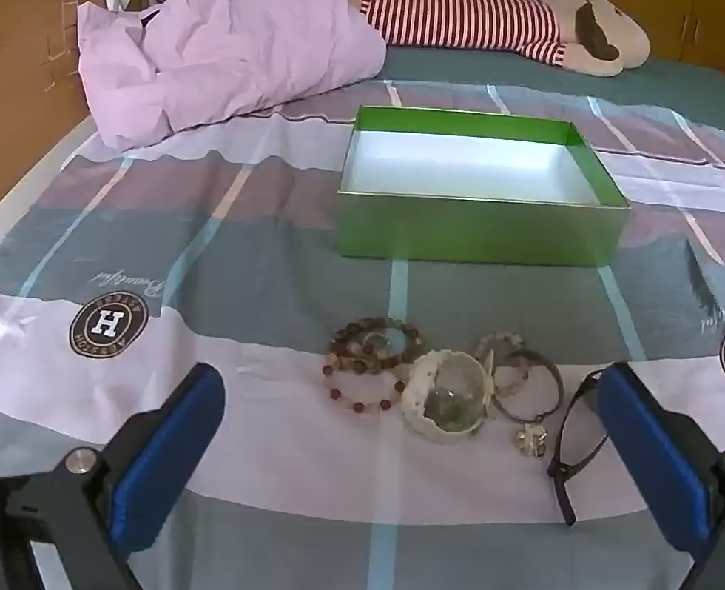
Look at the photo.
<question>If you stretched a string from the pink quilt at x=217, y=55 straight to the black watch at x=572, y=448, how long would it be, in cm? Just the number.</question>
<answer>69.4</answer>
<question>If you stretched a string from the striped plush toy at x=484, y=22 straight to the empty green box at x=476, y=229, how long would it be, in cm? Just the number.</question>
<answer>84.4</answer>
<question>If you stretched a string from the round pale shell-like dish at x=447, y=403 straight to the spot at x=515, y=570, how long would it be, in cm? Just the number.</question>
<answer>12.5</answer>
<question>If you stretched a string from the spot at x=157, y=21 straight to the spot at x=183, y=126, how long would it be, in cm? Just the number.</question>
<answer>21.7</answer>
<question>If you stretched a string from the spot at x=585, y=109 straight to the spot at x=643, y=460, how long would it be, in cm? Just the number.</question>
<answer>81.5</answer>
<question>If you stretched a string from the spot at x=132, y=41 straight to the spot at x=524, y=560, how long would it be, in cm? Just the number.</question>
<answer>79.1</answer>
